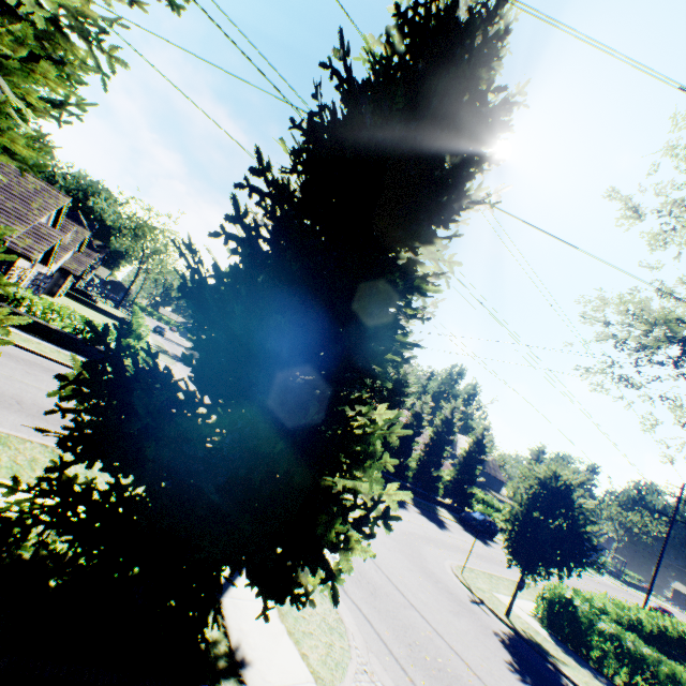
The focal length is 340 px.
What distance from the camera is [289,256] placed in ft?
14.2

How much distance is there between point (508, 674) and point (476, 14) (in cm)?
1555

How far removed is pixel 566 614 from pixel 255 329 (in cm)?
1775

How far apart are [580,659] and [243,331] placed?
18.0m

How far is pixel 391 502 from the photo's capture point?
513 centimetres

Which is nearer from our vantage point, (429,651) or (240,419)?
(240,419)

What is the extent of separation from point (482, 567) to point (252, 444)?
68.8ft

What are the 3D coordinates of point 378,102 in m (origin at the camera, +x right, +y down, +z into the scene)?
(0.51, -3.43, 4.89)

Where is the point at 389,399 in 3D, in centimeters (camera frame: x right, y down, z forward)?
(443, 535, 3259)

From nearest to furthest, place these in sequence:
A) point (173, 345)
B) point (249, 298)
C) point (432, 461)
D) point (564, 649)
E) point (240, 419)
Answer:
point (249, 298), point (240, 419), point (564, 649), point (432, 461), point (173, 345)

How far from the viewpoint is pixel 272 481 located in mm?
4457

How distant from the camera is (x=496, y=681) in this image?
8.55 metres

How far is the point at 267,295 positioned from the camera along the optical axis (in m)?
4.57

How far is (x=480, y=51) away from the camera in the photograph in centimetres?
441

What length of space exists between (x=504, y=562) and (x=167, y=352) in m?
40.1

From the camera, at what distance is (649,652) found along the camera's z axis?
12.2 metres

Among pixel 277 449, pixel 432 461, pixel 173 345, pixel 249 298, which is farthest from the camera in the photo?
pixel 173 345

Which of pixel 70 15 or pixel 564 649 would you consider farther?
pixel 564 649

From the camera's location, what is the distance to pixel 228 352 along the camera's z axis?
4914 millimetres

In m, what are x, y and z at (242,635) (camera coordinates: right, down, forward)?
(-1.65, 4.80, 5.63)

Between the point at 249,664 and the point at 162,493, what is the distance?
11.2 ft

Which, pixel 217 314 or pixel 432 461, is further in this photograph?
pixel 432 461

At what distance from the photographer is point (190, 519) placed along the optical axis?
3982mm
